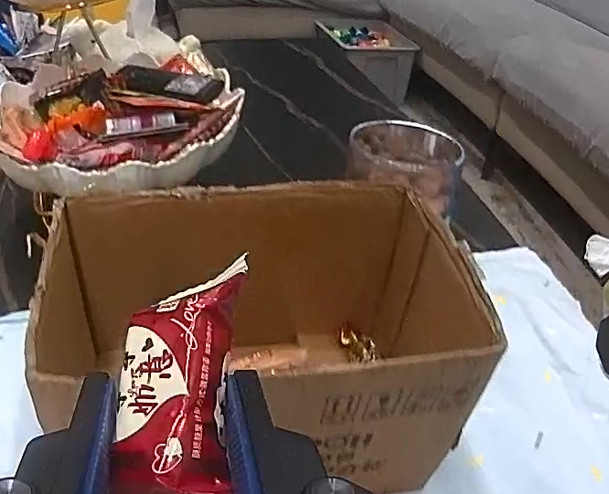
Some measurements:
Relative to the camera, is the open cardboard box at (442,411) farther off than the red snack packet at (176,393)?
Yes.

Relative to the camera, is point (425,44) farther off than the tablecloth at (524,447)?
Yes.

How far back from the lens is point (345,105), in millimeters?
Roughly 849 millimeters from the viewpoint.

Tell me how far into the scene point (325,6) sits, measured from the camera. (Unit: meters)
1.858 meters or so.

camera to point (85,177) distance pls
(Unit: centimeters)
Roughly 44.7 centimeters from the viewpoint.

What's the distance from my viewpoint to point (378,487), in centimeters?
Point (378,487) sits about 34.1 centimeters away.

